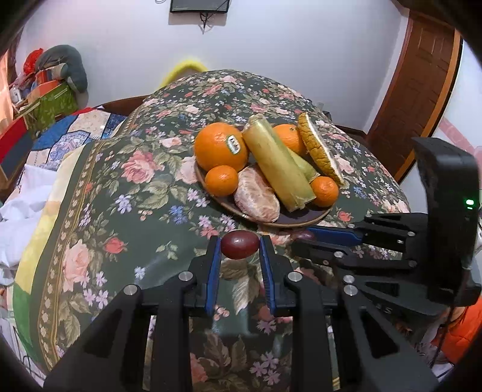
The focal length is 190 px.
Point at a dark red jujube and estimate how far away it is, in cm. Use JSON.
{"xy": [240, 244], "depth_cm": 11.4}
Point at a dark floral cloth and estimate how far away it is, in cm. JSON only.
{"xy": [126, 193], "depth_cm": 18.1}
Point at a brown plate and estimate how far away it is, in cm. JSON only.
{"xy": [301, 220], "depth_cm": 19.4}
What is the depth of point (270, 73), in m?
1.295
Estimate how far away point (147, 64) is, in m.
0.996
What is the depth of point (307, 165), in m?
0.215
